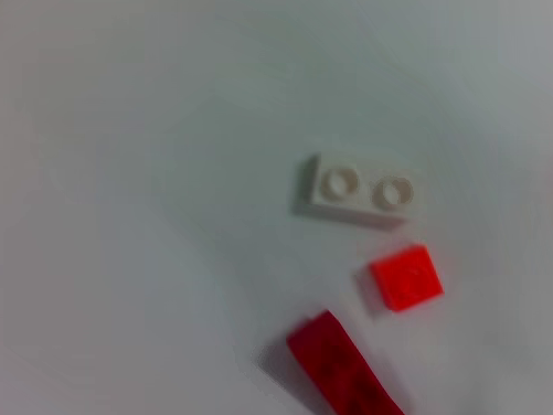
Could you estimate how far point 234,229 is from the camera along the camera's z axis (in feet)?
0.645

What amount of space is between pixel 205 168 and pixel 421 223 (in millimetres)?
66

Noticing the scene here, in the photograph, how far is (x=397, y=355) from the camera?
0.202 m

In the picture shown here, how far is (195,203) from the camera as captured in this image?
0.195 meters

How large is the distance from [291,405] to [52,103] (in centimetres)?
11.1

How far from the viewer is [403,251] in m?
0.200

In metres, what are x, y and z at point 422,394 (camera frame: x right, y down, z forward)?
(0.043, 0.056, 0.202)

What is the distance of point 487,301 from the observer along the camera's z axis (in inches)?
8.04

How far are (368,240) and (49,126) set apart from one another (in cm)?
9.8

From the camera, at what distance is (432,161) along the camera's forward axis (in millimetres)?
202

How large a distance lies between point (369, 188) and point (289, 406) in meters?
0.068

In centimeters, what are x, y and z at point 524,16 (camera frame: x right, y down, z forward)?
(7.6, -5.9, 20.5)

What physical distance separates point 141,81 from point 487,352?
0.130 m

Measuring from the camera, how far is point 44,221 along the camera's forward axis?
191mm

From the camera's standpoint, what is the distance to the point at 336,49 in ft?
0.656

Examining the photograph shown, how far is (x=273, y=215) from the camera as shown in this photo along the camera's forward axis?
0.649ft

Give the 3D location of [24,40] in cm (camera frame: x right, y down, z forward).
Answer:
(-7.1, -4.8, 19.1)

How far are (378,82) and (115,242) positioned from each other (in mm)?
90
